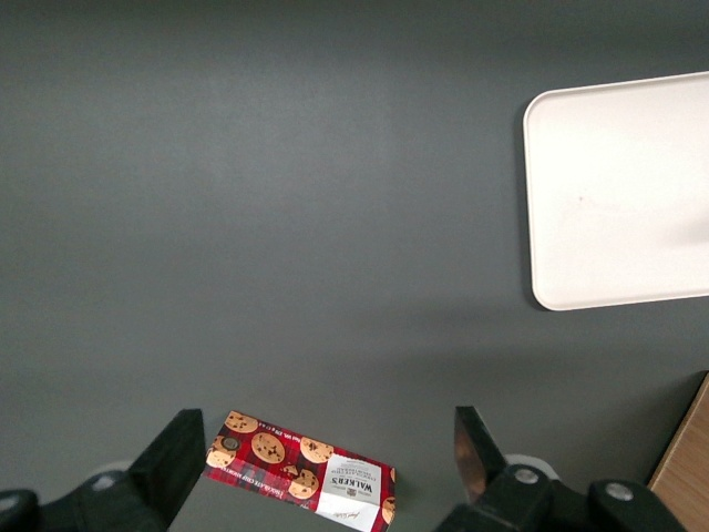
Question: From where this photo was taken, how far away is pixel (x=472, y=41)?
Answer: about 50.9 centimetres

Question: Distance, the red cookie box near (x=299, y=471) to pixel (x=593, y=318)?
Answer: about 42.4 centimetres

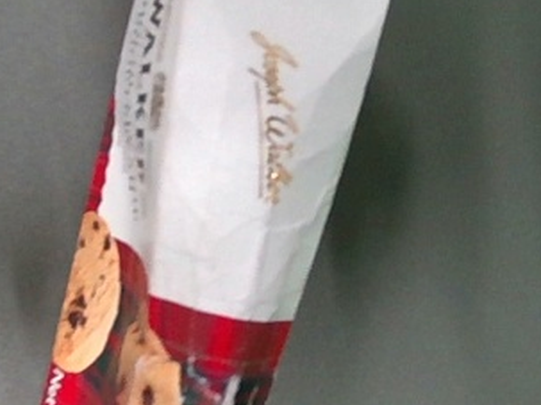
Question: From where this photo was taken, how far away is the cookie box near (x=208, y=259)?
Answer: about 12.4 centimetres

Question: Distance, pixel (x=165, y=282) to pixel (x=304, y=186)?
Answer: about 3.1 centimetres

